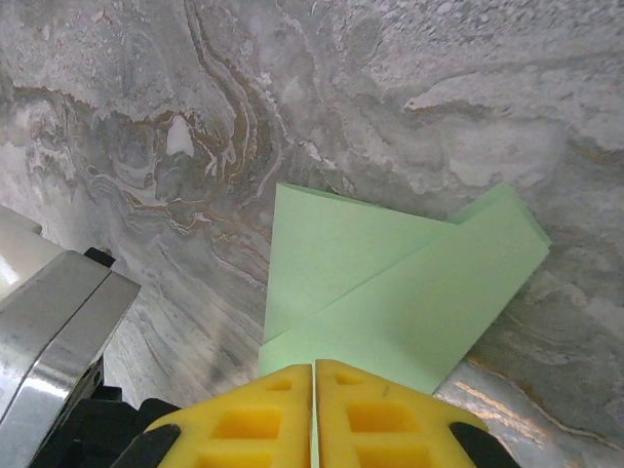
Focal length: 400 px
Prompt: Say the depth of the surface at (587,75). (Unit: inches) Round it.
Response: Looks like 3 in.

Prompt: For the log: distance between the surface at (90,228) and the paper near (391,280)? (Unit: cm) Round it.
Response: Approximately 21 cm.

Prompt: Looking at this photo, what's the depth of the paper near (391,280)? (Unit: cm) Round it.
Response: That's 11 cm.

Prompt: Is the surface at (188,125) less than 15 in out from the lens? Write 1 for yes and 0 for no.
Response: 1

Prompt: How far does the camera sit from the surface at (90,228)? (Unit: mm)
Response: Maybe 246 mm.

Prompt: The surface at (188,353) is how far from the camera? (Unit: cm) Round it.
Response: I'd say 19 cm.

